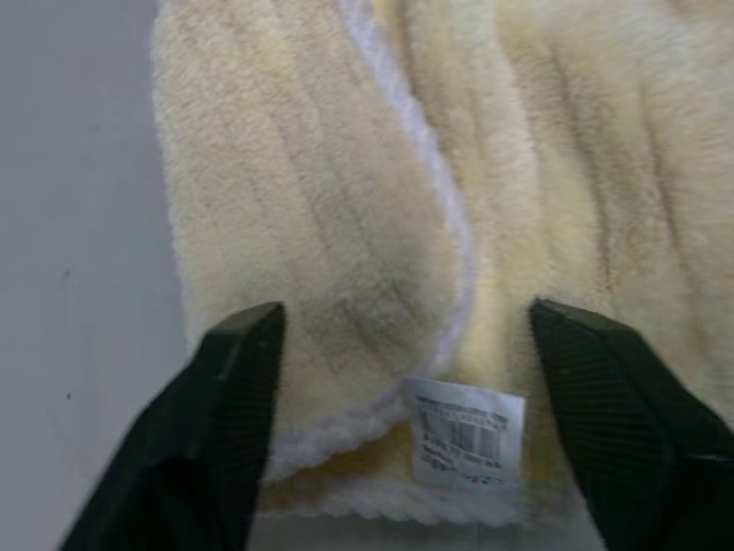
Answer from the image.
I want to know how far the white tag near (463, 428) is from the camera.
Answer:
About 0.093 meters.
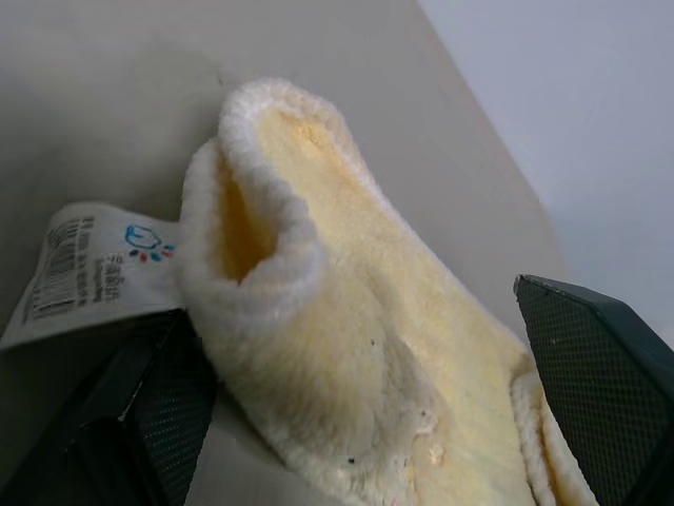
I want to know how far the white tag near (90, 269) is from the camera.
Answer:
About 0.073 meters.
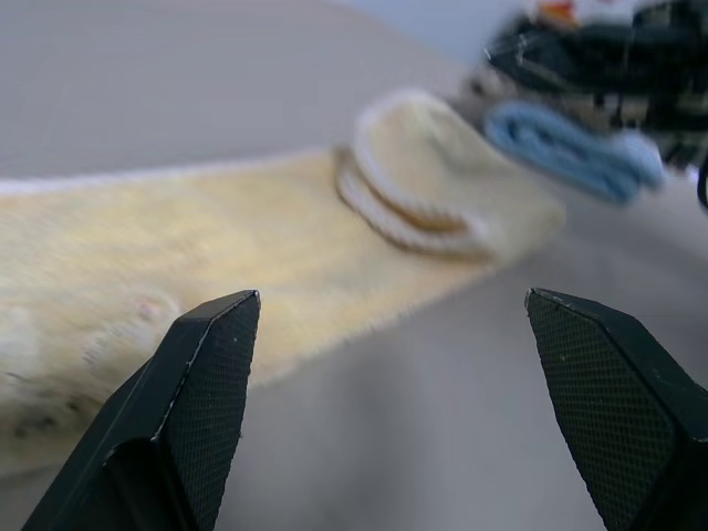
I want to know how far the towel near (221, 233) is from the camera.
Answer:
About 0.184 meters.
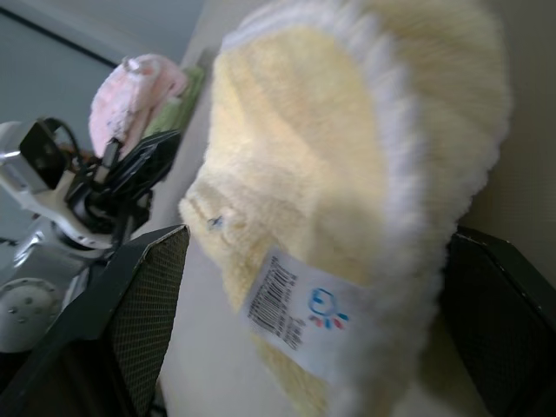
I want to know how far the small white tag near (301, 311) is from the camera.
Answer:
About 0.086 meters.
